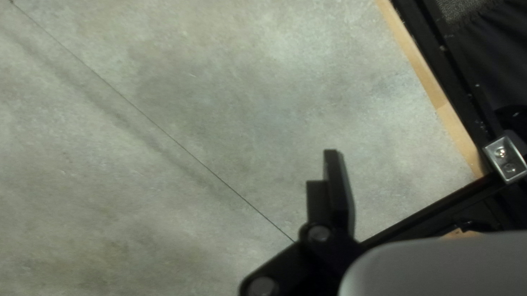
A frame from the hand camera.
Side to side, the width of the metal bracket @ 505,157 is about 2.0 cm.
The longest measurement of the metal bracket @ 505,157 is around 3.4 cm.
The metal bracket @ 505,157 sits 28.2 cm from the camera.
